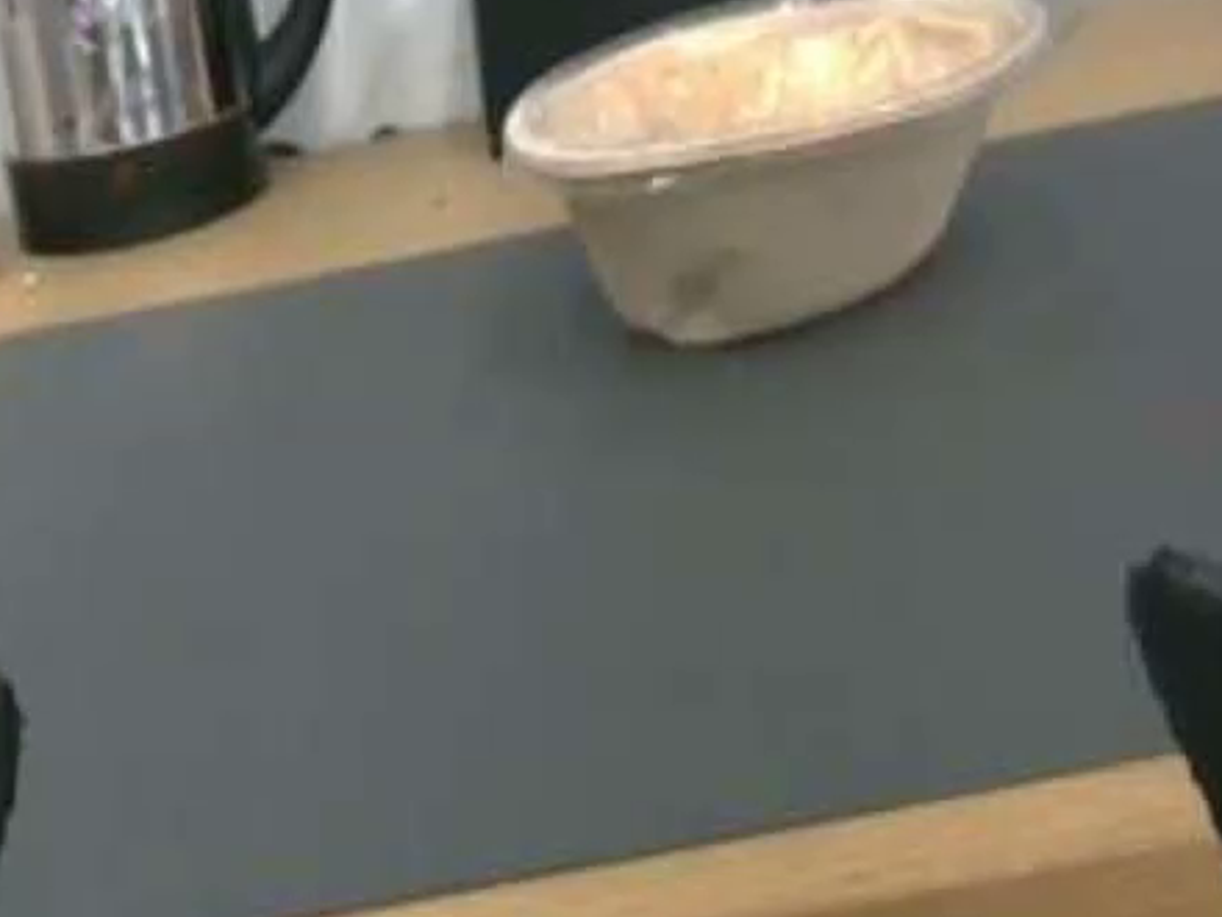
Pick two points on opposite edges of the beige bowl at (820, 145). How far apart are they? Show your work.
Physical size: about 15.5 cm
Edge pixels: (572, 228), (1025, 77)
Size in the image = sqrt((1025 - 572)^2 + (228 - 77)^2) = 478 px
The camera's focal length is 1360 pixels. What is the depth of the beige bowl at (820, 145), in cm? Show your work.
Distance = focal length * physical size / size in the image = 1360 * 15.5 / 478 = 44.1 cm
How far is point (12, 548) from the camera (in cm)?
43.0
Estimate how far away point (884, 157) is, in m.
0.441
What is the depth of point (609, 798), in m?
0.281
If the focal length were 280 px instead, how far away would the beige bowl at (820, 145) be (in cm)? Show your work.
Distance = focal length * physical size / size in the image = 280 * 15.5 / 478 = 9.1 cm
